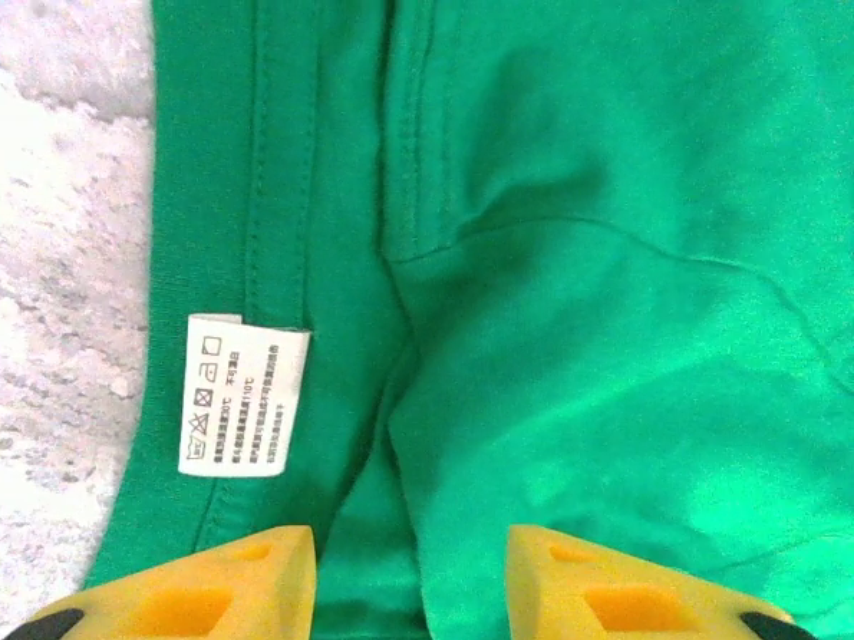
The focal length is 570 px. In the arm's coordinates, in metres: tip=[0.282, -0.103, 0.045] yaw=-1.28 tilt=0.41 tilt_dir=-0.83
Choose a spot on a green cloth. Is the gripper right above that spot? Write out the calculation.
Green cloth: pixel (553, 226)
Spot straight below the gripper: (356, 473)
Offset right in the image ≈ 0.039 m
Offset up in the image ≈ 0.052 m
Image right, in the arm's axes = (cos(yaw), sin(yaw)) = (cos(-1.28), sin(-1.28)) = (0.287, -0.958)
Image up, in the arm's axes = (-sin(yaw), cos(yaw)) = (0.958, 0.287)
Move = offset right × image right + offset up × image up = 0.039 × (0.287, -0.958) + 0.052 × (0.958, 0.287) = (0.061, -0.022) m
New position = tip + move = (0.282, -0.103) + (0.061, -0.022) = (0.343, -0.125) m
Distance to move = √(0.061² + (-0.022)²) = 0.065 m
Lined up (within 0.02 m)? 0.065 ≥ 0.02, so no
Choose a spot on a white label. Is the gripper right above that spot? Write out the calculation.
White label: pixel (243, 373)
Spot straight below the gripper: (356, 473)
Offset right in the image ≈ -0.022 m
Offset up in the image ≈ 0.027 m
Image right, in the arm's axes = (cos(yaw), sin(yaw)) = (cos(-1.28), sin(-1.28)) = (0.287, -0.958)
Image up, in the arm's axes = (-sin(yaw), cos(yaw)) = (0.958, 0.287)
Move = offset right × image right + offset up × image up = -0.022 × (0.287, -0.958) + 0.027 × (0.958, 0.287) = (0.020, 0.029) m
New position = tip + move = (0.282, -0.103) + (0.020, 0.029) = (0.302, -0.074) m
Distance to move = √(0.020² + 0.029²) = 0.035 m
Lined up (within 0.02 m)? 0.035 ≥ 0.02, so no
